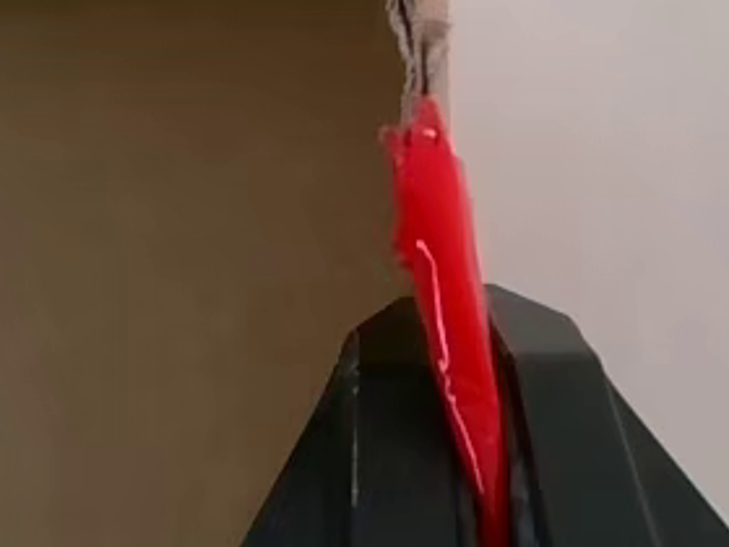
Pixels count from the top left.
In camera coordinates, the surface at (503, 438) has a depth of 6.5 cm.
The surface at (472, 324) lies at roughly 6.7 cm from the camera.
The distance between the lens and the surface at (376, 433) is 6.4 cm.
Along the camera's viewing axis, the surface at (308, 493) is 6.3 cm out.
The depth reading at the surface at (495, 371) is 7.0 cm.
